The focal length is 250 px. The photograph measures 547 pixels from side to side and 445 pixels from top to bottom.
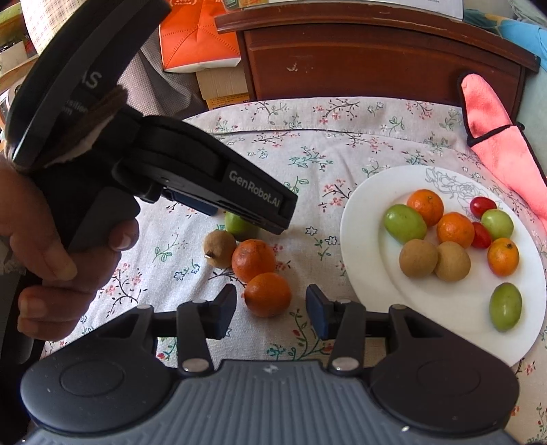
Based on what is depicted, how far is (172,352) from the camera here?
158 mm

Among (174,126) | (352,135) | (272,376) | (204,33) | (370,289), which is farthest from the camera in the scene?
(204,33)

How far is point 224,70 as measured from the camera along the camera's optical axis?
0.448m

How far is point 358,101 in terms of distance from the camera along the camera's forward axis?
300mm

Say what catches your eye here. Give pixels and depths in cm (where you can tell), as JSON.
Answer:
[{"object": "pink mitt", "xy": [496, 137]}, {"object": "brown fruit", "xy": [221, 252], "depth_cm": 18.7}, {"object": "green fruit", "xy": [239, 224]}, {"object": "white plate", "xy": [356, 240], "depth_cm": 18.1}]

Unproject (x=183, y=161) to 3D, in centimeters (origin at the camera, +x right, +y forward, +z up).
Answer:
(-3.2, 8.7, 2.5)

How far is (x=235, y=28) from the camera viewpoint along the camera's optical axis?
266 mm

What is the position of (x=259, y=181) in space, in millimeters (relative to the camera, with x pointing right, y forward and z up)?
(-4, 109, 21)

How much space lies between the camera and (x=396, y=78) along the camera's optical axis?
282mm

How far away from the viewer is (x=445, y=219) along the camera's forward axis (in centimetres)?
16.6

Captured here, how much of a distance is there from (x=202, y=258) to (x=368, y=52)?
13.08 inches

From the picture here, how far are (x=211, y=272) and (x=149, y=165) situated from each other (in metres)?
0.130

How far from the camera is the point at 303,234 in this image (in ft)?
0.692

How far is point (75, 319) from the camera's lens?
0.092m

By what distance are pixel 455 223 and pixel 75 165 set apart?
237mm

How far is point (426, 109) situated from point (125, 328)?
39.7cm

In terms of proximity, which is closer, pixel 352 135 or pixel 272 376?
pixel 272 376

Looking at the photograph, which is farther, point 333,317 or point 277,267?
point 277,267
